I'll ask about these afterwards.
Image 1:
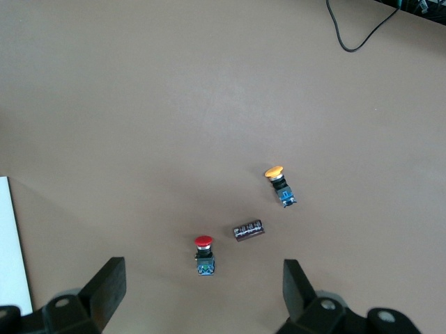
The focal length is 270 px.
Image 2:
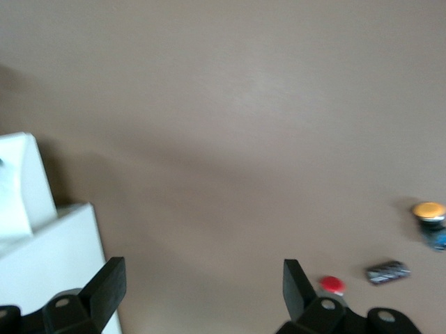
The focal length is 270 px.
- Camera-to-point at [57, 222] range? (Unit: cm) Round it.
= 41
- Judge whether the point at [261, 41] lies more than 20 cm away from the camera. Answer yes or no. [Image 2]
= Yes
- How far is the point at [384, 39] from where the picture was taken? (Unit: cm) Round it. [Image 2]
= 43
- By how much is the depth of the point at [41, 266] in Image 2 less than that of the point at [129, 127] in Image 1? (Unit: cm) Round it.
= 21
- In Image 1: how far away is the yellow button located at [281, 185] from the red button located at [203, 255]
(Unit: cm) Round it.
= 22
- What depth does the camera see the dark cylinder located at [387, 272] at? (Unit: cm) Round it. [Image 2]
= 48
